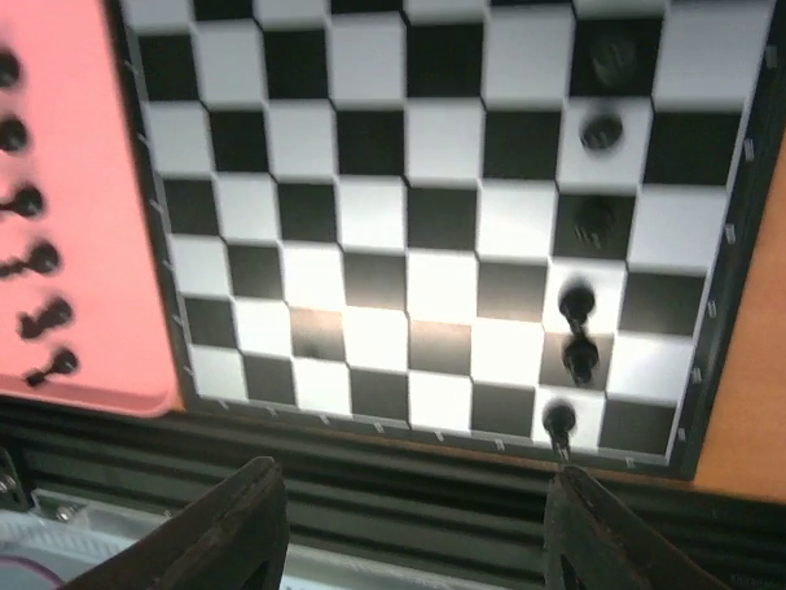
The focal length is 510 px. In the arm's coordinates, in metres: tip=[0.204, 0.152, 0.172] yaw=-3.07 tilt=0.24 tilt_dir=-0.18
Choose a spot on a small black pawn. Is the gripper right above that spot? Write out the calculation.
Small black pawn: at (65, 363)
Going straight down, the gripper lands at: (500, 266)
Offset right in the picture ≈ -0.274 m
Offset up in the picture ≈ -0.087 m
Picture right, in the arm's axes = (cos(yaw), sin(yaw)) = (cos(-3.07), sin(-3.07)) = (-0.997, -0.072)
Picture up, in the arm's axes = (-sin(yaw), cos(yaw)) = (0.072, -0.997)
Move = offset right * picture right + offset up * picture up = -0.274 * (-0.997, -0.072) + (-0.087) * (0.072, -0.997) = (0.267, 0.106) m
New position = tip + move = (0.204, 0.152) + (0.267, 0.106) = (0.471, 0.258) m
Distance to move = sqrt(0.267^2 + 0.106^2) = 0.287 m
Lined up (within 0.02 m)? 0.287 >= 0.02, so no
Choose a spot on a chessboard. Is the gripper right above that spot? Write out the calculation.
Chessboard: at (449, 221)
Going straight down, the gripper lands at: (500, 266)
Offset right in the picture ≈ -0.023 m
Offset up in the picture ≈ 0.019 m
Picture right, in the arm's axes = (cos(yaw), sin(yaw)) = (cos(-3.07), sin(-3.07)) = (-0.997, -0.072)
Picture up, in the arm's axes = (-sin(yaw), cos(yaw)) = (0.072, -0.997)
Move = offset right * picture right + offset up * picture up = -0.023 * (-0.997, -0.072) + 0.019 * (0.072, -0.997) = (0.024, -0.017) m
New position = tip + move = (0.204, 0.152) + (0.024, -0.017) = (0.228, 0.135) m
Distance to move = sqrt(0.024^2 + (-0.017)^2) = 0.029 m
Lined up (within 0.02 m)? 0.029 >= 0.02, so no
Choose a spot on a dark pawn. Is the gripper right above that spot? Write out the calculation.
Dark pawn: at (579, 357)
Going straight down, the gripper lands at: (500, 266)
Offset right in the picture ≈ 0.037 m
Offset up in the picture ≈ -0.037 m
Picture right, in the arm's axes = (cos(yaw), sin(yaw)) = (cos(-3.07), sin(-3.07)) = (-0.997, -0.072)
Picture up, in the arm's axes = (-sin(yaw), cos(yaw)) = (0.072, -0.997)
Move = offset right * picture right + offset up * picture up = 0.037 * (-0.997, -0.072) + (-0.037) * (0.072, -0.997) = (-0.040, 0.034) m
New position = tip + move = (0.204, 0.152) + (-0.040, 0.034) = (0.164, 0.186) m
Distance to move = sqrt((-0.040)^2 + 0.034^2) = 0.052 m
Lined up (within 0.02 m)? 0.052 >= 0.02, so no
